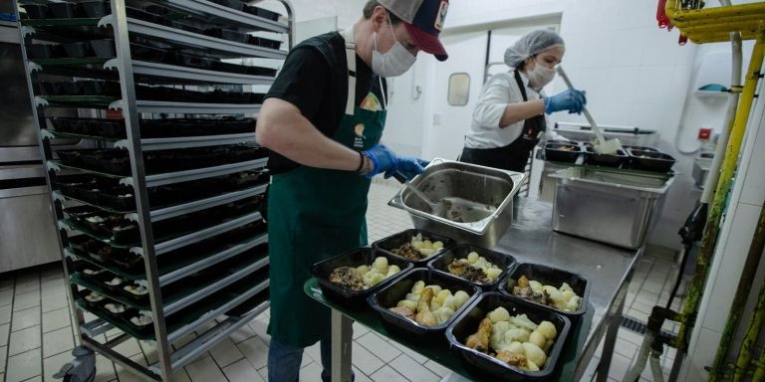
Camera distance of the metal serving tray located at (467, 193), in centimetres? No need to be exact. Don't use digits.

One hundred thirty-four centimetres.

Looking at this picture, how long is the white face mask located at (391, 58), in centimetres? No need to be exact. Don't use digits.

Fifteen centimetres.

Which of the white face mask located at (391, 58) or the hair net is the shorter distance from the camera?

The white face mask.

